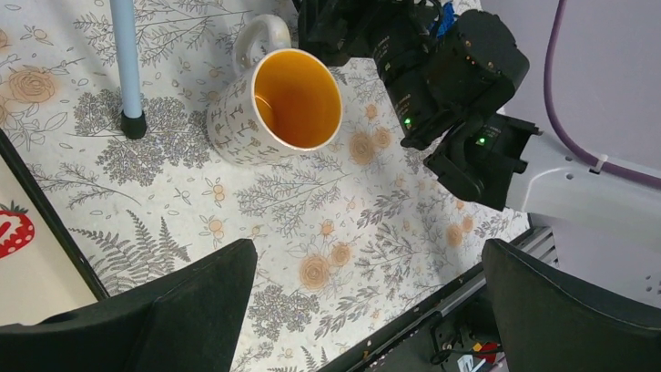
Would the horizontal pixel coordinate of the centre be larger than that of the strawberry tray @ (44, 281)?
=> yes
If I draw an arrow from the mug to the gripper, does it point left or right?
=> right
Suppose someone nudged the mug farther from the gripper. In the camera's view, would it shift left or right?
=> left
